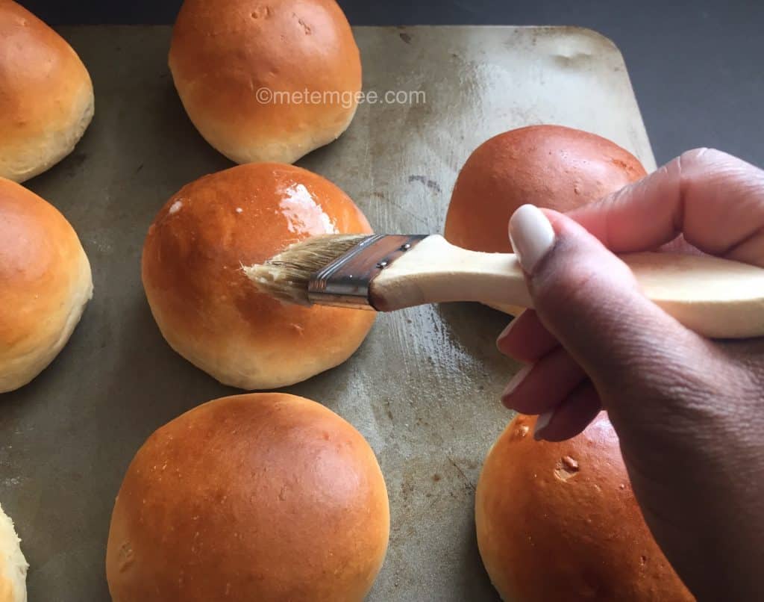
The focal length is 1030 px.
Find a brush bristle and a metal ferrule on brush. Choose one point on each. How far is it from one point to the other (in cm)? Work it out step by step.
Brush bristle: pixel (300, 266), depth ≈ 31.4 cm
Metal ferrule on brush: pixel (358, 271), depth ≈ 29.0 cm
Offset in the image plane ≈ 1.8 cm
Depth offset = 31.4 - 29.0 = 2.4 cm
Distance = sqrt(offset in the image plane^2 + depth offset^2) = sqrt(1.8^2 + 2.4^2) = 3.0 cm
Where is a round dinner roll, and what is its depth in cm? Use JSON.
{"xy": [223, 289], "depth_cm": 35.4}
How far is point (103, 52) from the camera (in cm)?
46.9
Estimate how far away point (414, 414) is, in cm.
37.9
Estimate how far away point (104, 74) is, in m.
0.46
